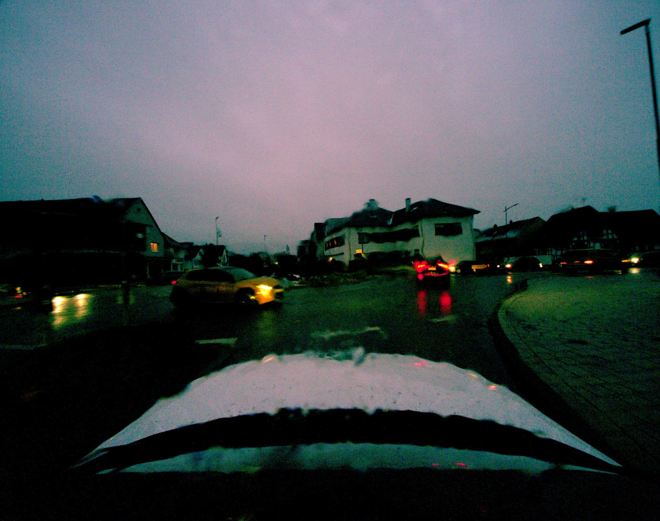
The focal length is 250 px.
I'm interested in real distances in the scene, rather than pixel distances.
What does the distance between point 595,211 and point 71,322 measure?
54.6m

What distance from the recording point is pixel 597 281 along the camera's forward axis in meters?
9.92

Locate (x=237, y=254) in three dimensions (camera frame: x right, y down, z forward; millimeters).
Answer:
(-6169, -279, 15678)

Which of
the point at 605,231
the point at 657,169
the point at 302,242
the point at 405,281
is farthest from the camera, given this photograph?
the point at 302,242

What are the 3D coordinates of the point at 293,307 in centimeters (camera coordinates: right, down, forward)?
(-133, 157, 805)

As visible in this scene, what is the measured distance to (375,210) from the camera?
45.7 meters

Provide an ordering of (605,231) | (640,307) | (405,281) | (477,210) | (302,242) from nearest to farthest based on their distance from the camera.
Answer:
(640,307)
(405,281)
(477,210)
(605,231)
(302,242)

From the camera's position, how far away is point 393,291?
1102 centimetres

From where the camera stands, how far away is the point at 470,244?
33374mm

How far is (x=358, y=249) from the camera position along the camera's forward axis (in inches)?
1418

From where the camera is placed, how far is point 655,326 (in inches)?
169

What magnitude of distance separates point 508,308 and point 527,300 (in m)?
1.35

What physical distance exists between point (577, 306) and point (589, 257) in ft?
62.7

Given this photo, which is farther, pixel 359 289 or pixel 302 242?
pixel 302 242

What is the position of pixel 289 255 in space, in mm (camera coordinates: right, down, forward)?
(-3592, -251, 19461)

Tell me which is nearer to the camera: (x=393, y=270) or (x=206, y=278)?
(x=206, y=278)

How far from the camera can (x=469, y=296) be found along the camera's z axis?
8.88 m

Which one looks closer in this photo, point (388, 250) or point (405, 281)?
point (405, 281)

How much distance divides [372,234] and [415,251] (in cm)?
769

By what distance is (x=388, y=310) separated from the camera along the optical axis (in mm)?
7132

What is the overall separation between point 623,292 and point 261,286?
428 inches

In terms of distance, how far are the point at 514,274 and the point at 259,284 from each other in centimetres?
2092

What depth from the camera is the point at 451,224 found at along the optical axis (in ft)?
109
